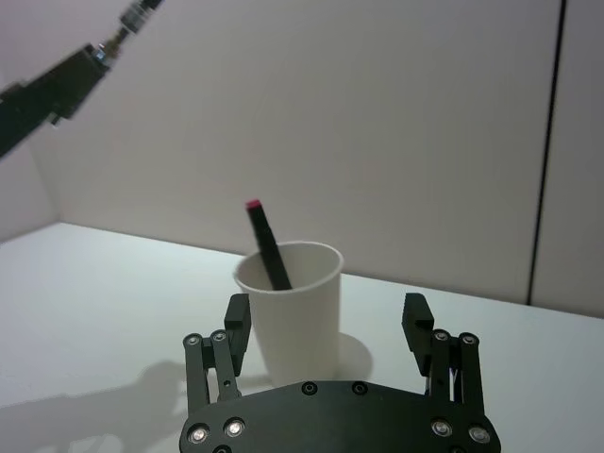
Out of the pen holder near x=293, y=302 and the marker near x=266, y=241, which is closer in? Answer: The nearer one is the pen holder.
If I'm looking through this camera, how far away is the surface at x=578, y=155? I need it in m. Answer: It's 0.328 meters away.
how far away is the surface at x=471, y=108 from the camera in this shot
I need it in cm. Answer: It's about 35.7 centimeters away.
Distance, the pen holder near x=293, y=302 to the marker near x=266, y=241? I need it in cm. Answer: About 7.4 centimeters.
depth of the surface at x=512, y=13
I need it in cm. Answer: 31.4 centimeters, roughly.
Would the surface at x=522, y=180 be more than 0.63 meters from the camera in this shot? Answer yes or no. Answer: no
